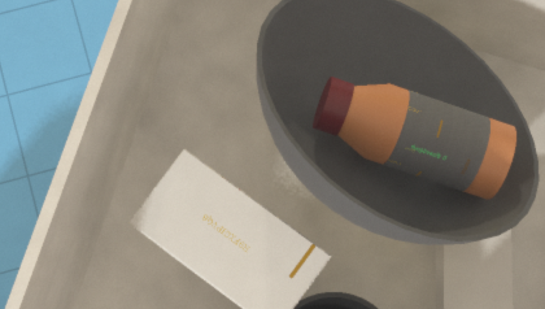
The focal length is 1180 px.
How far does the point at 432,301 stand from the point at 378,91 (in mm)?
173

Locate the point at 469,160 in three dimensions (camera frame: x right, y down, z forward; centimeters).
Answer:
(10.5, 0.3, 63.1)

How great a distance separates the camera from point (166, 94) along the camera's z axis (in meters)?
0.771

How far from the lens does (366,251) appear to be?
75.1 centimetres

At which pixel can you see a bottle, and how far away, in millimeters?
[419,135], 628 millimeters

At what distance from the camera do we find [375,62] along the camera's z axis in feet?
2.308

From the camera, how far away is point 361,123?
0.630 meters

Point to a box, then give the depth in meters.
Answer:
(230, 240), 0.637 meters

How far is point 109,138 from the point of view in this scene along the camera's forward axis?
67.1cm

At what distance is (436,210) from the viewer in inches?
26.05

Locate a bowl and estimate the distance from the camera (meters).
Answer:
(400,57), 0.706 meters

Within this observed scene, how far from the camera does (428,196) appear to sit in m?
0.672

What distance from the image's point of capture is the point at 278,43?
653 mm

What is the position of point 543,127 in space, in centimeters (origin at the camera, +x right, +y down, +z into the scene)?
(17.7, -1.7, 77.9)
